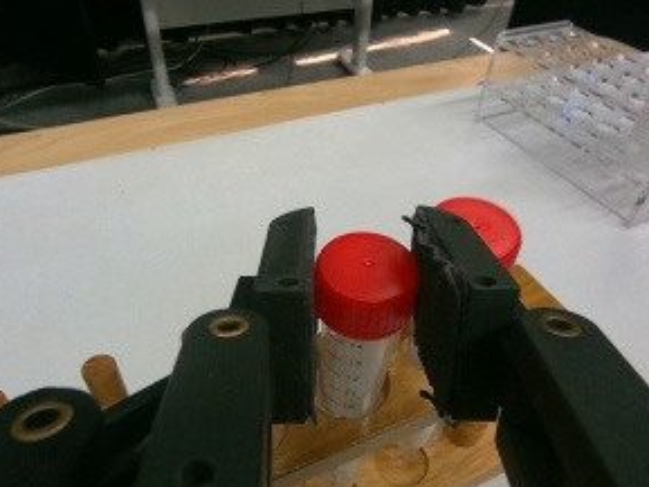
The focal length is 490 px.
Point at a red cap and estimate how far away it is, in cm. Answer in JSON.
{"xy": [367, 270], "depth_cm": 9.0}
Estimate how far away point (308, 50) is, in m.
2.046
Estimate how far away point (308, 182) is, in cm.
34.0
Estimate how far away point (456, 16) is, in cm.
241.2
